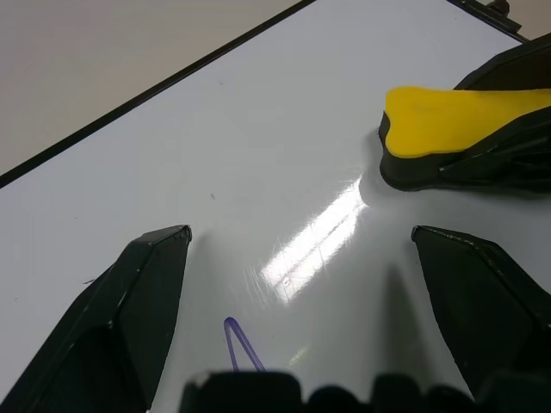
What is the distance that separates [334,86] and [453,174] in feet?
0.219

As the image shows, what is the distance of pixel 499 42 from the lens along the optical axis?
17.4 cm

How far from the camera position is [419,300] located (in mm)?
107

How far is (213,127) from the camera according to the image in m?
0.141

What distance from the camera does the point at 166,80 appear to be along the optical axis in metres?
0.155

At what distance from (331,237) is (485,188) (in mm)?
68

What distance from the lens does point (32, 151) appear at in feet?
0.435

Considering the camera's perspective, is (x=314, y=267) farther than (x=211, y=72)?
No

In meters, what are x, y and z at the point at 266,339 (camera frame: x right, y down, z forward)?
(-0.003, 0.039, 0.101)

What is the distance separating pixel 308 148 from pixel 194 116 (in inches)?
1.98

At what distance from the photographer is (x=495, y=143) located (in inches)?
4.12

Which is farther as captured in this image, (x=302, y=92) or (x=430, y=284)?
(x=302, y=92)

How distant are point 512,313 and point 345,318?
5.0 centimetres

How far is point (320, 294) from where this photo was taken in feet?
0.355

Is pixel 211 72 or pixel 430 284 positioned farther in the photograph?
pixel 211 72

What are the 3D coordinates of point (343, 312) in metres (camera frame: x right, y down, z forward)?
(0.021, 0.033, 0.105)

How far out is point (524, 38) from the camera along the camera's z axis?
17.4cm

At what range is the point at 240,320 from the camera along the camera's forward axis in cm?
10.3

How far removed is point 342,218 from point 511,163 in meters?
0.057

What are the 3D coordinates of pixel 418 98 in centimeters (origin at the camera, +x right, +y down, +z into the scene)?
(5.5, -4.2, 12.8)

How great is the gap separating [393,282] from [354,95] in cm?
8.6
